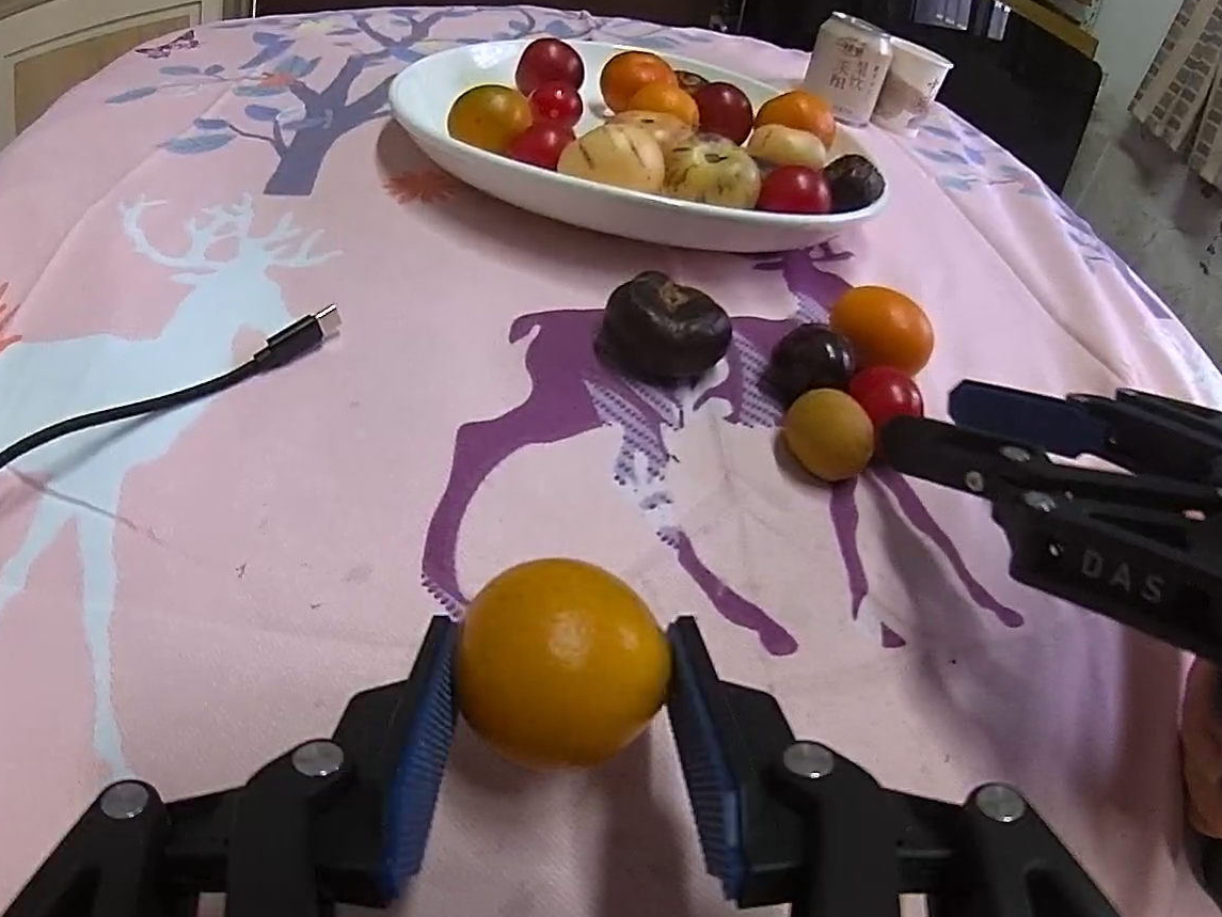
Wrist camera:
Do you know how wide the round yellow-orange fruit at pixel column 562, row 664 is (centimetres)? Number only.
3.7

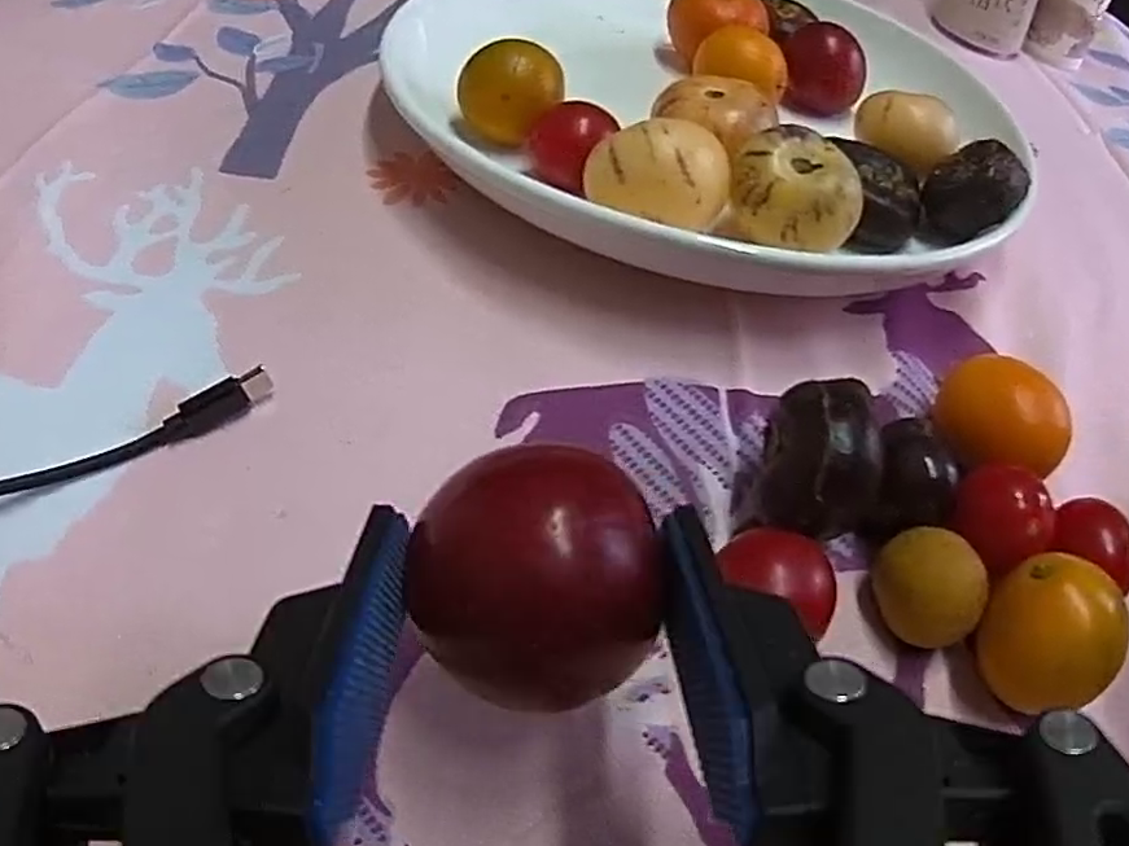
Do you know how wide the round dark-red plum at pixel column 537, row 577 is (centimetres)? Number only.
3.6

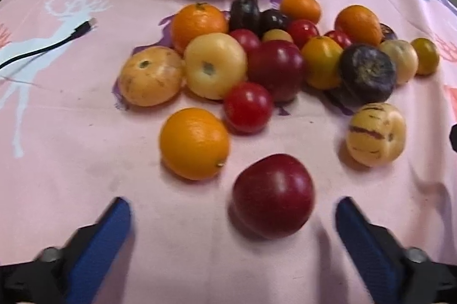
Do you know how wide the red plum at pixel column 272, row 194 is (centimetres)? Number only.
3.8

